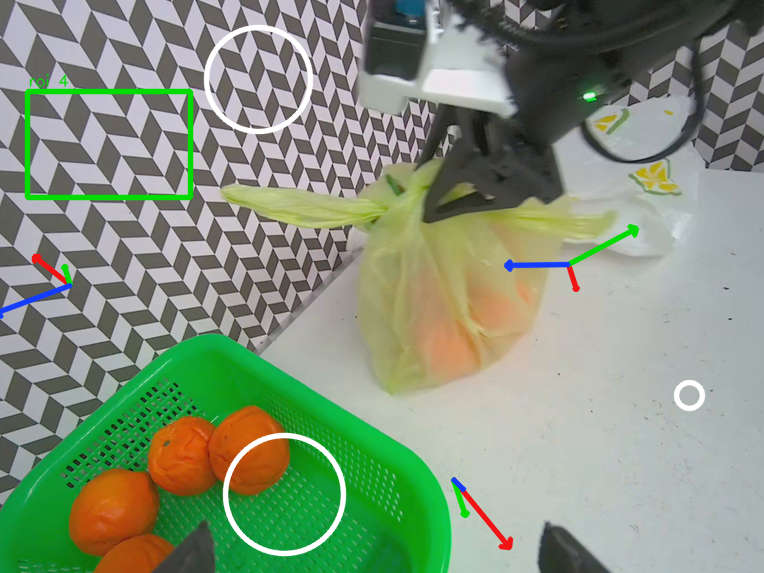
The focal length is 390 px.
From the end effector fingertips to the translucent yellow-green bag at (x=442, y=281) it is two hundred seventy-six millimetres.
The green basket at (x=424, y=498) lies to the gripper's right.
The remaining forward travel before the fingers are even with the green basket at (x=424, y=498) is one hundred nineteen millimetres.
